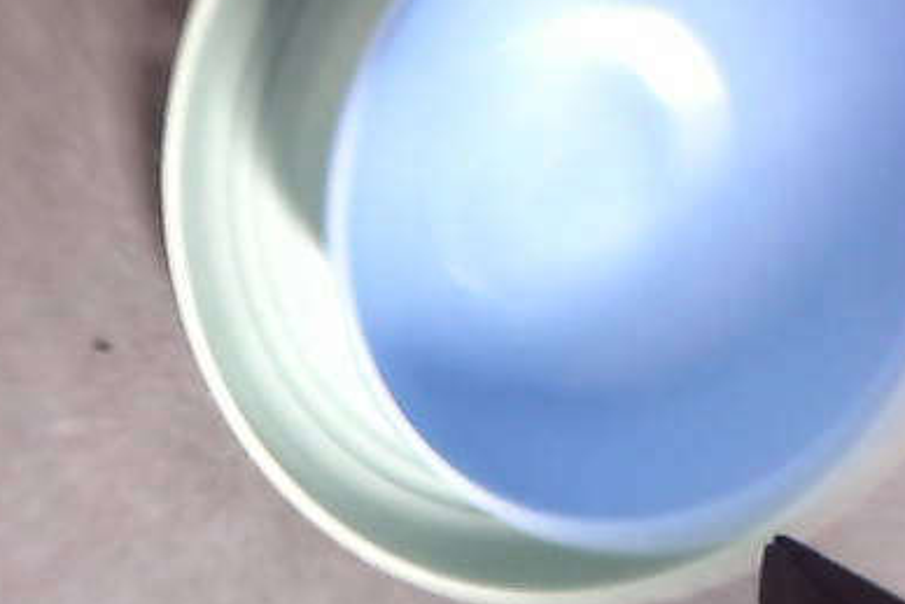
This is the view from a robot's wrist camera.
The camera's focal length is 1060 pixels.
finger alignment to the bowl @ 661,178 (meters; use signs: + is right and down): 0.067, -0.014
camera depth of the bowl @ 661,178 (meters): 0.250
